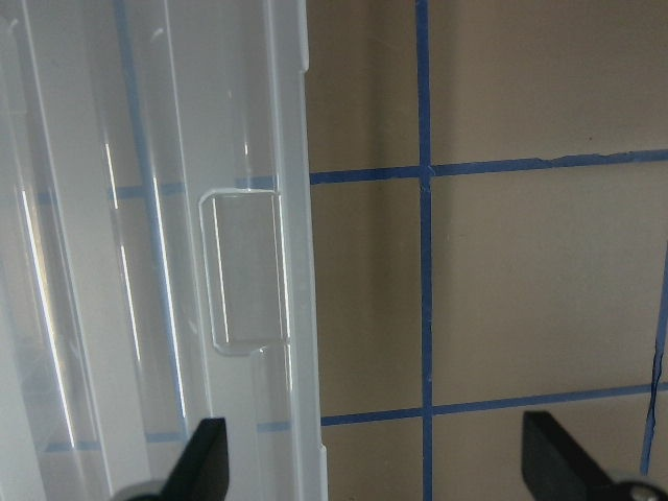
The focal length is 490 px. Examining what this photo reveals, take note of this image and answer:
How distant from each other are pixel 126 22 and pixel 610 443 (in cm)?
61.1

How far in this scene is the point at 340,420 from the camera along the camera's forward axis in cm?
48.3

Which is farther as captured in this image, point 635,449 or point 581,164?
point 635,449

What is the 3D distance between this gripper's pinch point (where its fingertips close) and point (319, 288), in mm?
291

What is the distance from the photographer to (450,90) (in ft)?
1.350

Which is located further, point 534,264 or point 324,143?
point 534,264

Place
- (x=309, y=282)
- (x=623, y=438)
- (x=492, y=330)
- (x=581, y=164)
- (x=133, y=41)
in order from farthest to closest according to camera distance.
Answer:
(x=623, y=438), (x=492, y=330), (x=581, y=164), (x=133, y=41), (x=309, y=282)

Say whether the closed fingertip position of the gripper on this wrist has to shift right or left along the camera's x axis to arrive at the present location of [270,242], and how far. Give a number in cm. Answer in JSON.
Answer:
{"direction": "left", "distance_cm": 7.0}

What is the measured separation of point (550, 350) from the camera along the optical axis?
480 mm

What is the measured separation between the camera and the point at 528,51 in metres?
0.408

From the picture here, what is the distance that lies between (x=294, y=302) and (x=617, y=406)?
1.357 ft

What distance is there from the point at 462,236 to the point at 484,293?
0.201 ft

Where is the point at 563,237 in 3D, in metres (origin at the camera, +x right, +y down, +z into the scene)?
(0.211, -0.012, 0.452)

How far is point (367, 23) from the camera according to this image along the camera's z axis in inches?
15.52

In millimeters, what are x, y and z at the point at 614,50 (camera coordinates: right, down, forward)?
(238, -171, 413)

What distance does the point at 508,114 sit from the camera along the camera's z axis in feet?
1.378

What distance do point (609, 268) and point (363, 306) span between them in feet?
0.779

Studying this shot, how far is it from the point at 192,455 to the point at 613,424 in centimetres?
52.2

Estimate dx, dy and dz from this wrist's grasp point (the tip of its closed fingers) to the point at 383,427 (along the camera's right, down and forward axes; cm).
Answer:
(3.6, 12.1, 32.9)

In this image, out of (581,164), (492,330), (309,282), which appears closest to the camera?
(309,282)

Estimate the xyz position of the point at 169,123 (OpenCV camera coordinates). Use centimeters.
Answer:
(-13.8, -10.5, 40.3)

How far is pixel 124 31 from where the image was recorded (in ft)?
1.256

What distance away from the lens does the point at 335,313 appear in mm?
456

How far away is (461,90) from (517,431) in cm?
34.5

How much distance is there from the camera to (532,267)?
457 millimetres

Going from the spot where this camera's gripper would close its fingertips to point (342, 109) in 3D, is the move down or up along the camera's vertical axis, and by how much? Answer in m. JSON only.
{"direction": "up", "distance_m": 0.177}
